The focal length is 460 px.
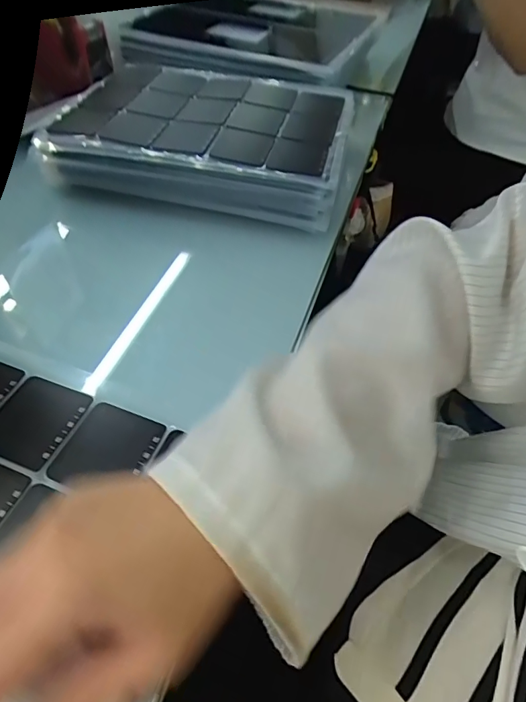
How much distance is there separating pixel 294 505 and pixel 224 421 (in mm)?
51

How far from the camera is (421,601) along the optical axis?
299mm

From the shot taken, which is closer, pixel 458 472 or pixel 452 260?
pixel 452 260

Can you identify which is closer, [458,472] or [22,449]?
[22,449]

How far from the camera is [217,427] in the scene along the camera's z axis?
21.4 cm

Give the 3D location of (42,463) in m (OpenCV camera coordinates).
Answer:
(-0.127, 0.065, 0.264)

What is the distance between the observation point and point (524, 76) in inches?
29.40

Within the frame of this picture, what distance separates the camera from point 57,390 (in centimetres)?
29.6

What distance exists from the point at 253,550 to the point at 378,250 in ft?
0.70

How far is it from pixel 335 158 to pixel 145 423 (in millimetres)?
293

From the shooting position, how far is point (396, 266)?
292mm

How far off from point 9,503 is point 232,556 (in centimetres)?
14.5

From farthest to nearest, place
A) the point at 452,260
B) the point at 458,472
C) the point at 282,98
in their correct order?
the point at 282,98, the point at 458,472, the point at 452,260

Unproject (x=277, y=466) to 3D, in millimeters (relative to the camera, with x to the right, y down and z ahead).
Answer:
(6, 49, 196)

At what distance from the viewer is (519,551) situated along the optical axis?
0.23m

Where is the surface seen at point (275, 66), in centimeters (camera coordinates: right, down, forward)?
(1.5, -35.4, 57.0)

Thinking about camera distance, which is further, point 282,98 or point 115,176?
point 282,98

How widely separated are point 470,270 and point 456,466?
0.507ft

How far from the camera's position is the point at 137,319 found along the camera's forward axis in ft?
2.18

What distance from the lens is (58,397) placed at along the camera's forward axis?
0.959 ft

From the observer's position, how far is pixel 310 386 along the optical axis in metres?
0.23

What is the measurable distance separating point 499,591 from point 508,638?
0.03 m

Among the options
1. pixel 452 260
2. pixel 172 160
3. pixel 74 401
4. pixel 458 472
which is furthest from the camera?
pixel 172 160
